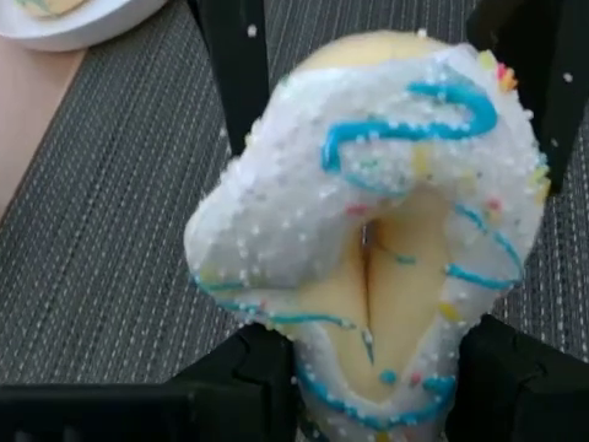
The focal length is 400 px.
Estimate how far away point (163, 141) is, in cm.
24.7
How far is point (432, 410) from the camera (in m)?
0.076
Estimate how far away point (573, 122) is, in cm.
7.9
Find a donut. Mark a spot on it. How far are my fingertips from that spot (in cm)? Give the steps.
Where the fingertips would meet: at (357, 294), depth ≈ 11.0 cm
Donut: at (360, 232), depth ≈ 7.8 cm
Forward = object depth - fingertip depth = 7.8 - 11.0 = -3.2 cm
Right of the fingertips ≈ -0.2 cm
Down from the fingertips ≈ -1.8 cm
Distance = √(forward² + right² + down²) = √((-3.2)² + (-0.2)² + (-1.8)²) = 3.7 cm
